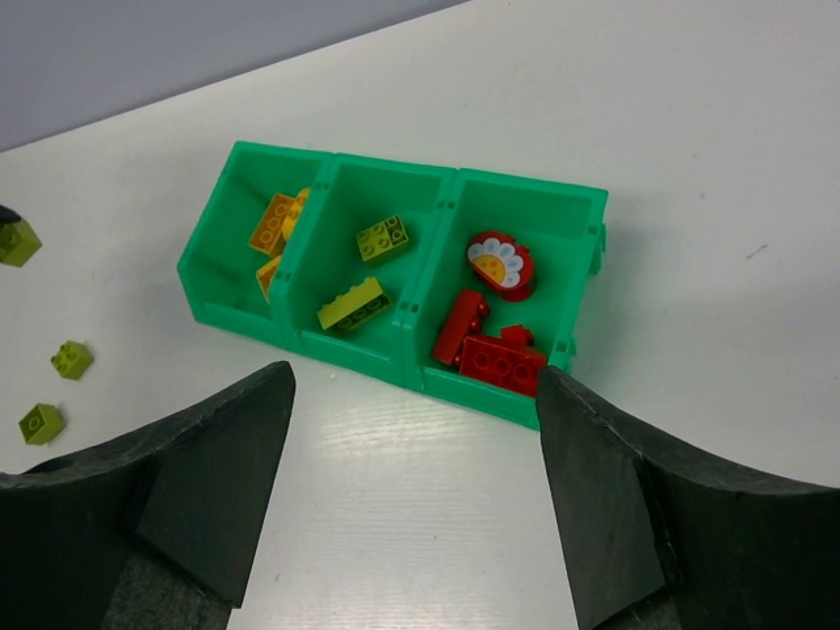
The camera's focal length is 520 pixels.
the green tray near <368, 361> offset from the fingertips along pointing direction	6.4 in.
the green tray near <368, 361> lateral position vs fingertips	1.9 in to the left.
